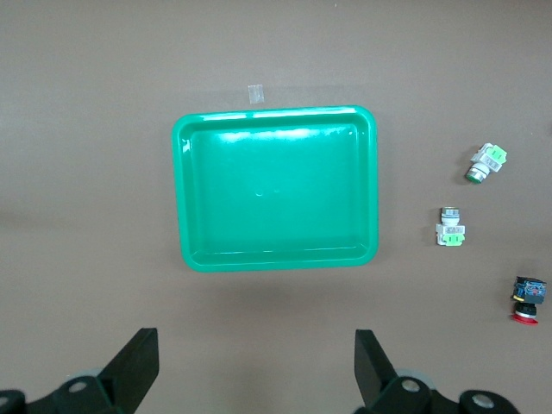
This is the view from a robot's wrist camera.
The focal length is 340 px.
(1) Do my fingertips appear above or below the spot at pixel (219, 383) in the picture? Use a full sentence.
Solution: In the picture, the fingertips are above the spot at pixel (219, 383).
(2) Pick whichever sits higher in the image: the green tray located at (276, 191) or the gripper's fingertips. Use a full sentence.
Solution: The green tray located at (276, 191) is higher in the image.
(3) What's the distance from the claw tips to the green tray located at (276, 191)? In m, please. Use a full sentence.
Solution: Measured at the fingertips, my distance to the green tray located at (276, 191) is 0.423 m.
